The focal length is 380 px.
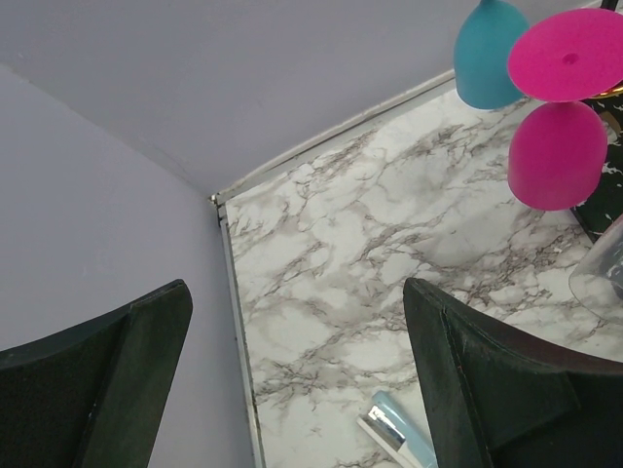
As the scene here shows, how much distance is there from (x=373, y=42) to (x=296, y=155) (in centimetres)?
23.6

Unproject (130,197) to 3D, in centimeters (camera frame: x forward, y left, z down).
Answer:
(56.9, 27.6, -6.2)

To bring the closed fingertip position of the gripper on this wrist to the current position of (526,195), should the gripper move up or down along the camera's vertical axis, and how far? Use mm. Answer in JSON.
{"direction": "up", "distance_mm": 62}

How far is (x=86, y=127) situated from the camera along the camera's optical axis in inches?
21.37

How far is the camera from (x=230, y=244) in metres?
0.702

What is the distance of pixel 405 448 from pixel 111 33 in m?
0.612

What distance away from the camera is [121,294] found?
480 millimetres

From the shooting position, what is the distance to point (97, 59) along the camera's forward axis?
1.602 feet

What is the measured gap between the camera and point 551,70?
0.259 metres

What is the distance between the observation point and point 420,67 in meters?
0.625

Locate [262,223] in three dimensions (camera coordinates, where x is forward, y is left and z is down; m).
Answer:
(0.682, 0.094, -0.027)

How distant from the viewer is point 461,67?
0.408 metres

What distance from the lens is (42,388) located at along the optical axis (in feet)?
0.221

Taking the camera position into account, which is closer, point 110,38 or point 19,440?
point 19,440

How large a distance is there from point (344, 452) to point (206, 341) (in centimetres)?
25.7

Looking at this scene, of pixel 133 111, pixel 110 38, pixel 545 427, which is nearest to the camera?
pixel 545 427

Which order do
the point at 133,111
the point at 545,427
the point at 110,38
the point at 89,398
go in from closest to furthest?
the point at 545,427 → the point at 89,398 → the point at 110,38 → the point at 133,111

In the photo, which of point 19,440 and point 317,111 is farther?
point 317,111

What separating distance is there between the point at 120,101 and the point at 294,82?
0.259m

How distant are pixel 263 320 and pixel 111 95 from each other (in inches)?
15.72

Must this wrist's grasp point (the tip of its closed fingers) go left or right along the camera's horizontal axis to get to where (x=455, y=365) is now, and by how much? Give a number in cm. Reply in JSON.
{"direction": "right", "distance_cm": 4.3}

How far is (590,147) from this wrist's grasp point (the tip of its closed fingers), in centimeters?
30.2

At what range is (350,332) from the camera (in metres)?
0.545

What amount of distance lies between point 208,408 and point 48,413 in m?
0.521

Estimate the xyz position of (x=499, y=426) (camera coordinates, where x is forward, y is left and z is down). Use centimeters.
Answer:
(7.5, -3.7, 3.7)

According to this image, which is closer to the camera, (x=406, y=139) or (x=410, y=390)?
(x=410, y=390)

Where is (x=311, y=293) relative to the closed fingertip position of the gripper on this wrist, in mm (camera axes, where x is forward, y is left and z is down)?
(444, -1, 66)
